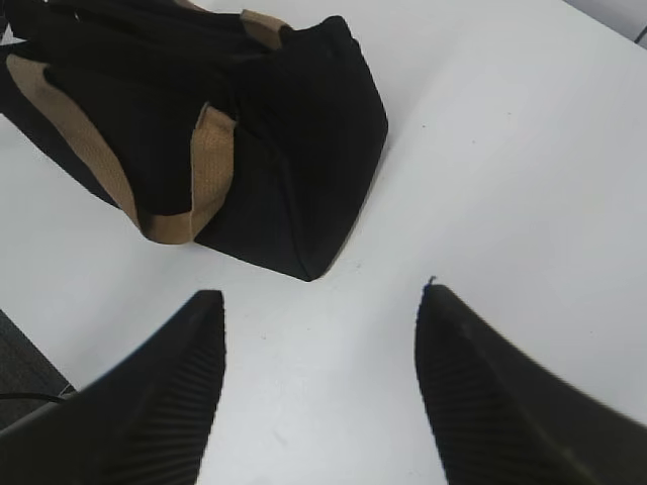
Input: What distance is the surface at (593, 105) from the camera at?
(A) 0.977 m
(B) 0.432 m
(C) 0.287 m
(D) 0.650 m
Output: B
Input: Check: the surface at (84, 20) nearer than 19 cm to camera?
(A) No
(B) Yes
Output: A
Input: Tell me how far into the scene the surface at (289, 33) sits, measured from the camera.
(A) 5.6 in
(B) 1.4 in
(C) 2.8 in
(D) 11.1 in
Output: D
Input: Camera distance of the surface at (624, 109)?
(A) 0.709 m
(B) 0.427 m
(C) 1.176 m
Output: B
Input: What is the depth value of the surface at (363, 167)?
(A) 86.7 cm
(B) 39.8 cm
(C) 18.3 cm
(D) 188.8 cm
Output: B
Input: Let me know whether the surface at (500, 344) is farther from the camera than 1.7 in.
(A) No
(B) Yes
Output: B
